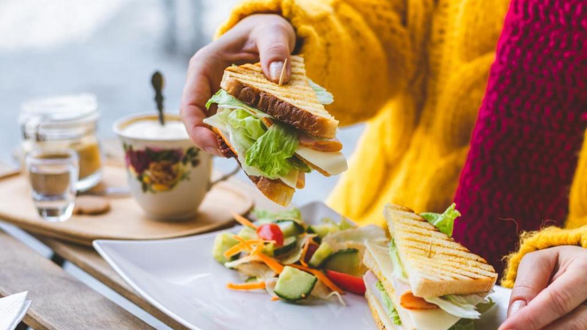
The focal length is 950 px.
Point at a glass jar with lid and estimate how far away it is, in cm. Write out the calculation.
Location: (65, 131)
Opposite edges: (31, 100), (101, 166)
Size in the image = √((101 - 31)² + (166 - 100)²) = 96 px
Real size ≈ 9.9 cm
Distance from the camera = focal length × real size / size in the image = 950 × 9.9 / 96 = 98.0 cm
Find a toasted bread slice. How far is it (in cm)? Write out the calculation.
Location: (281, 97)
Opposite edges: (224, 70), (337, 125)
Size in the image = √((337 - 224)² + (125 - 70)²) = 126 px
Real size ≈ 9.5 cm
Distance from the camera = focal length × real size / size in the image = 950 × 9.5 / 126 = 71.6 cm
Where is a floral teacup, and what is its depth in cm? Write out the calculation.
Location: (164, 166)
Opposite edges: (134, 116), (193, 215)
Size in the image = √((193 - 134)² + (215 - 116)²) = 115 px
Real size ≈ 11.0 cm
Distance from the camera = focal length × real size / size in the image = 950 × 11.0 / 115 = 90.9 cm
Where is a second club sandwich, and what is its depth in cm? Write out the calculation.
Location: (276, 128)
Opposite edges: (224, 70), (327, 175)
Size in the image = √((327 - 224)² + (175 - 70)²) = 147 px
Real size ≈ 11.2 cm
Distance from the camera = focal length × real size / size in the image = 950 × 11.2 / 147 = 72.4 cm
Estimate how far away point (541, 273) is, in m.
0.668
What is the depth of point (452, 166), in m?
0.929
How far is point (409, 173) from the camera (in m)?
0.958
